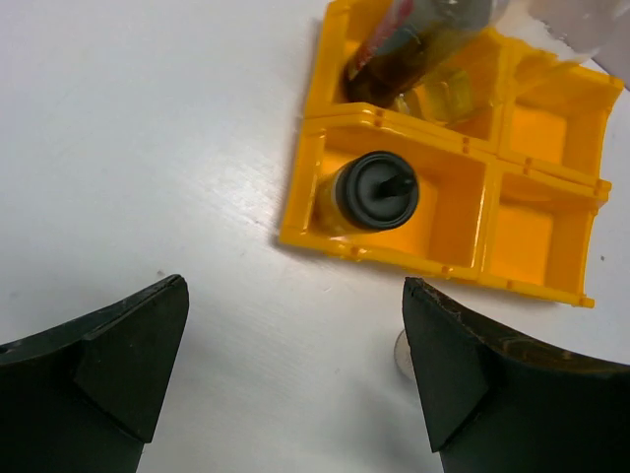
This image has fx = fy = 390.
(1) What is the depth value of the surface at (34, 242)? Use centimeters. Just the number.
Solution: 33.3
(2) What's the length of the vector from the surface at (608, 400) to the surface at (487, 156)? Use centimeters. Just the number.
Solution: 34.9
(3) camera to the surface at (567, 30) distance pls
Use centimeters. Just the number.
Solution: 24.8
